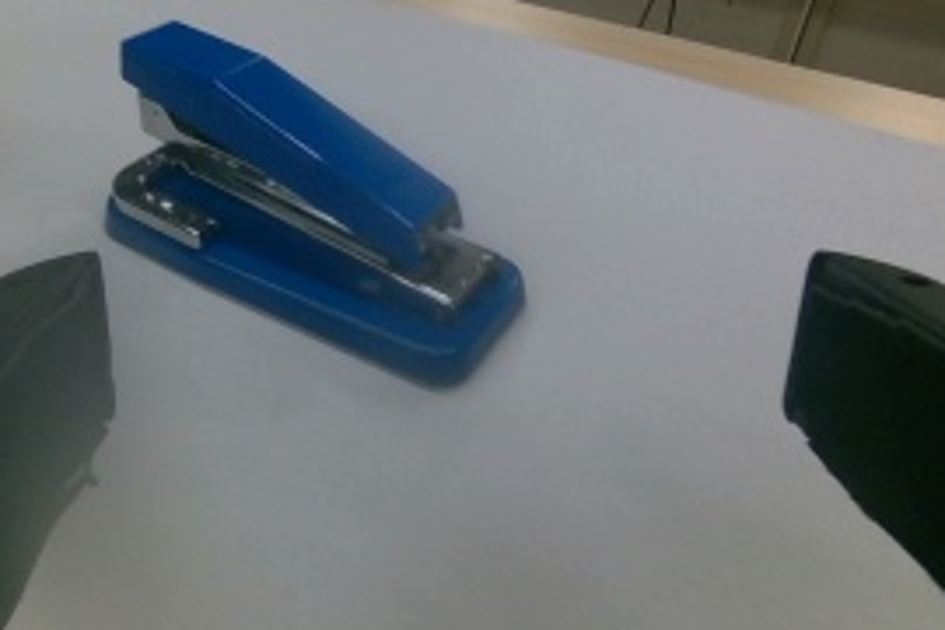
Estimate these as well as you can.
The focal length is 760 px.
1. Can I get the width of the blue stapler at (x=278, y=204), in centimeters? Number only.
5.8
